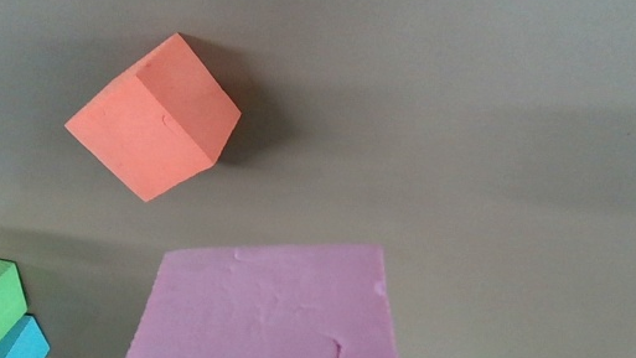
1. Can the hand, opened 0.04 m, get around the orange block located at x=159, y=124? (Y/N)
N.
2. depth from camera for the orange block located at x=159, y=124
Approx. 0.247 m.
